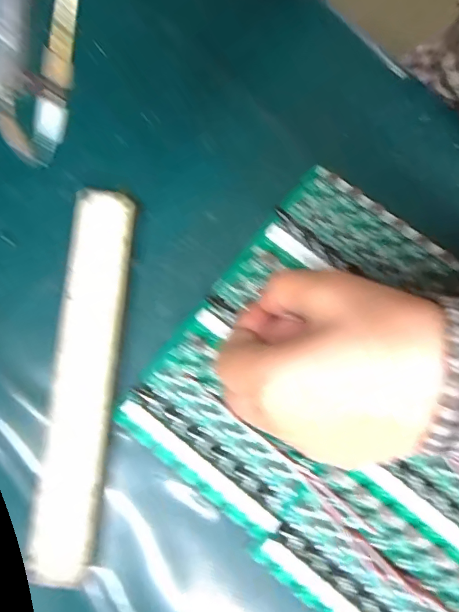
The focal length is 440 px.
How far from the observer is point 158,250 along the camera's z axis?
26.1cm

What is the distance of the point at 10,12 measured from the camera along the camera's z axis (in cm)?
15.0

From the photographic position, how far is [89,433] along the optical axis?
0.224 metres

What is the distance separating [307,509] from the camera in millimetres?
231

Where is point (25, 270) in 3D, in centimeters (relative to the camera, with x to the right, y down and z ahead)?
(-11.8, -2.0, 25.4)

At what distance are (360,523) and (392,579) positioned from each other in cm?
3.1

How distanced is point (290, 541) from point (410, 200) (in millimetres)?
204

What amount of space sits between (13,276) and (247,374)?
15.9cm

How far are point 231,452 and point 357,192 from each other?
6.61 inches

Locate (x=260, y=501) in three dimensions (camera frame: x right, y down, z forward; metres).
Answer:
(0.016, 0.103, 0.230)

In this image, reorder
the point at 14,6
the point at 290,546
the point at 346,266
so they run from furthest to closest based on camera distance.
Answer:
the point at 346,266 > the point at 290,546 > the point at 14,6

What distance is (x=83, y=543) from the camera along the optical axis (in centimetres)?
21.2

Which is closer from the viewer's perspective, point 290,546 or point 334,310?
point 334,310

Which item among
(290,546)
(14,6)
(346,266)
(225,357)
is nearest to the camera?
(14,6)

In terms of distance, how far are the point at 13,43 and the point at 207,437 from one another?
0.637 ft

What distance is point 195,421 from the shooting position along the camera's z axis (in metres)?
0.237

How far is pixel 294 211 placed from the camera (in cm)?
25.9

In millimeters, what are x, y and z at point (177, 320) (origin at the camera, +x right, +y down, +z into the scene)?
(-29, 8, 247)

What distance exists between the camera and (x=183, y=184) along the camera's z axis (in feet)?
0.876

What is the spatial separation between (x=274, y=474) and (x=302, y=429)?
2.66 inches

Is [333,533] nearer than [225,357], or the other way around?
[225,357]

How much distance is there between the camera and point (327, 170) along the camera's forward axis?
0.264 m

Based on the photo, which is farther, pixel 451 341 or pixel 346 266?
pixel 346 266
